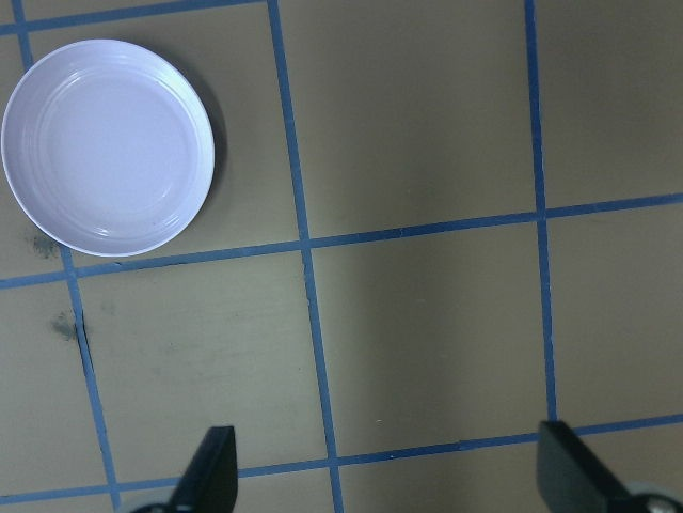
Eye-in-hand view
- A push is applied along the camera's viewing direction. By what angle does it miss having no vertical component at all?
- about 81°
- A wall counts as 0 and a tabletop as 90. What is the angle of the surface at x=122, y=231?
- about 67°
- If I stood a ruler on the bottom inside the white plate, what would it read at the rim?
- about 2.0 centimetres
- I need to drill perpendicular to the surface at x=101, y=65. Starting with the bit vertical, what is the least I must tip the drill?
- about 26°
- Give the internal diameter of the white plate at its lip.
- about 18.9 centimetres
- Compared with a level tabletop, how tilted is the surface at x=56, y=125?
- about 9°
